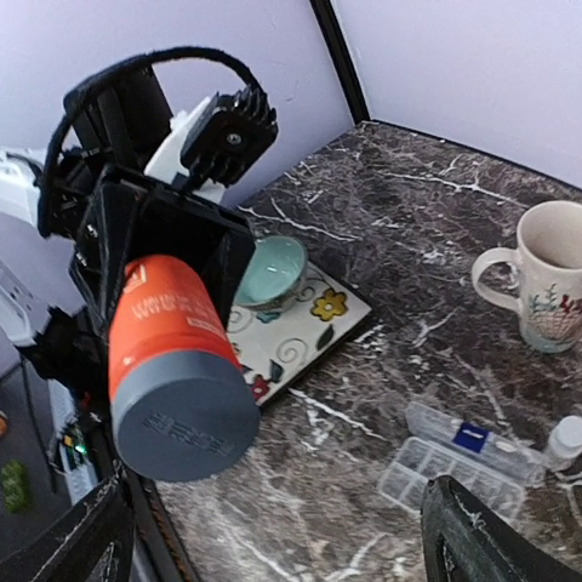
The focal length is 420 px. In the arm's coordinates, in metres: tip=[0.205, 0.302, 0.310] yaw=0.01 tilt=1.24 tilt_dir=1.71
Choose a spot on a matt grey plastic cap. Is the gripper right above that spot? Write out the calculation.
Matt grey plastic cap: pixel (186, 412)
Where the gripper would land: (399, 577)
Offset right in the image ≈ -0.033 m
Offset up in the image ≈ 0.033 m
Image right, in the arm's axes = (cos(yaw), sin(yaw)) = (cos(0.01), sin(0.01)) = (1.000, 0.010)
Image up, in the arm's axes = (-sin(yaw), cos(yaw)) = (-0.010, 1.000)
Move = offset right · image right + offset up · image up = -0.033 · (1.000, 0.010) + 0.033 · (-0.010, 1.000) = (-0.033, 0.033) m
Goal = tip + move = (0.205, 0.302) + (-0.033, 0.033) = (0.172, 0.335) m
Length of the move = √((-0.033)² + 0.033²) = 0.047 m
Lined up (within 0.02 m)? 0.047 ≥ 0.02, so no
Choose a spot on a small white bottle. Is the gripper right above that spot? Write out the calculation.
Small white bottle: pixel (569, 437)
Where the gripper would land: (399, 577)
Offset right in the image ≈ 0.163 m
Offset up in the image ≈ 0.074 m
Image right, in the arm's axes = (cos(yaw), sin(yaw)) = (cos(0.01), sin(0.01)) = (1.000, 0.010)
Image up, in the arm's axes = (-sin(yaw), cos(yaw)) = (-0.010, 1.000)
Move = offset right · image right + offset up · image up = 0.163 · (1.000, 0.010) + 0.074 · (-0.010, 1.000) = (0.162, 0.076) m
Goal = tip + move = (0.205, 0.302) + (0.162, 0.076) = (0.367, 0.378) m
Length of the move = √(0.162² + 0.076²) = 0.179 m
Lined up (within 0.02 m)? 0.179 ≥ 0.02, so no
